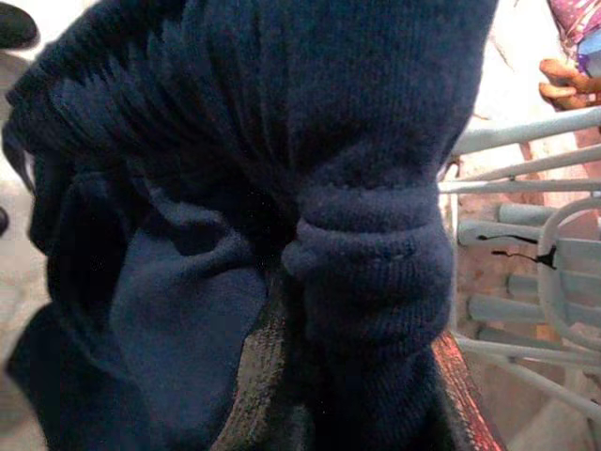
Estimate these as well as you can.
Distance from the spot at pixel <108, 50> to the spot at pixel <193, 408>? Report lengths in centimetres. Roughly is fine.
Around 9 cm, point to point.

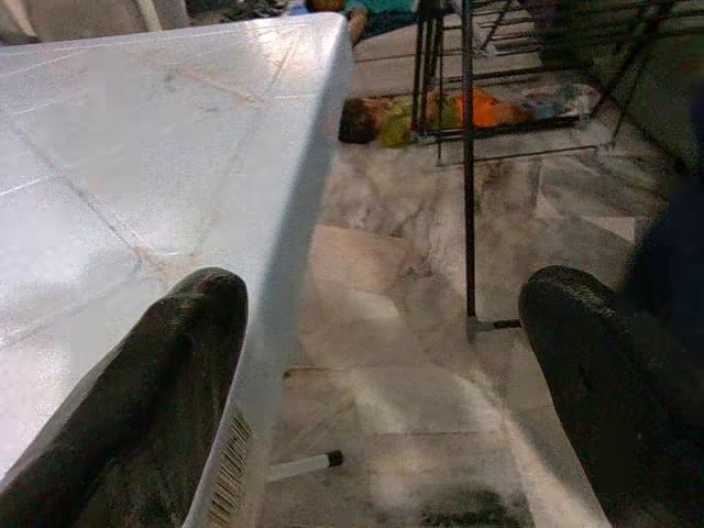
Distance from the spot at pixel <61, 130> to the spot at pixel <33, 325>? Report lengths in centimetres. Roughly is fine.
Around 16 cm, point to point.

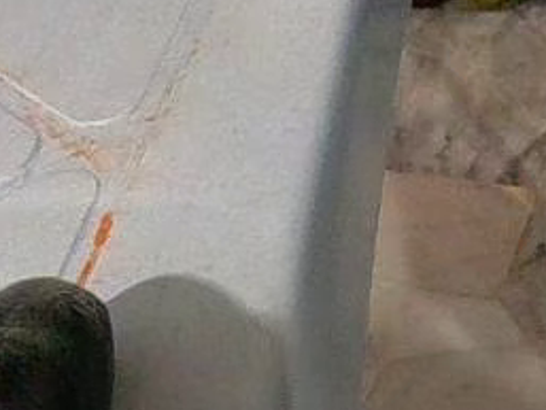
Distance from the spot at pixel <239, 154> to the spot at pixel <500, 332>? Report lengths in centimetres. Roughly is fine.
Around 84 cm, point to point.

